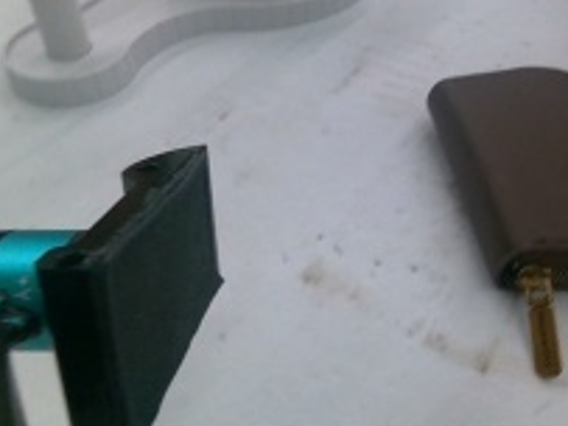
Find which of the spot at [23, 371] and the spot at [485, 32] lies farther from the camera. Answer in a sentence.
That's the spot at [485, 32].
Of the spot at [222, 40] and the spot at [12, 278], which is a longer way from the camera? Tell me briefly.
The spot at [222, 40].
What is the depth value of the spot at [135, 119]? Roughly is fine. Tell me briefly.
290 mm.
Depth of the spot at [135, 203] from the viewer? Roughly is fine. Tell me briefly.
Estimated at 88 mm.
